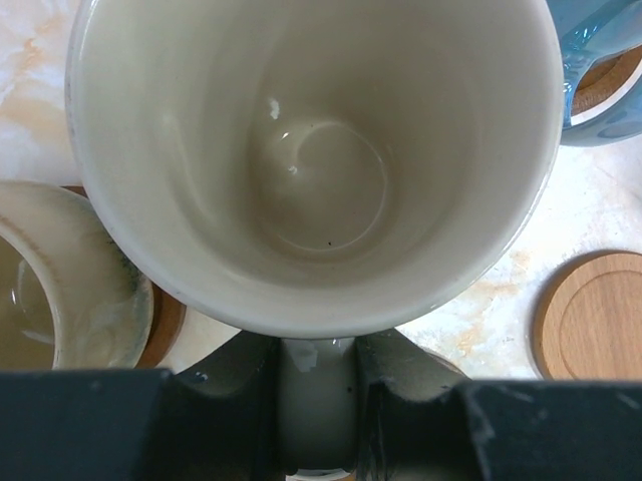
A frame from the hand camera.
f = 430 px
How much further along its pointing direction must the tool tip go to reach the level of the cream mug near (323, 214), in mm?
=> About 38 millimetres, forward only.
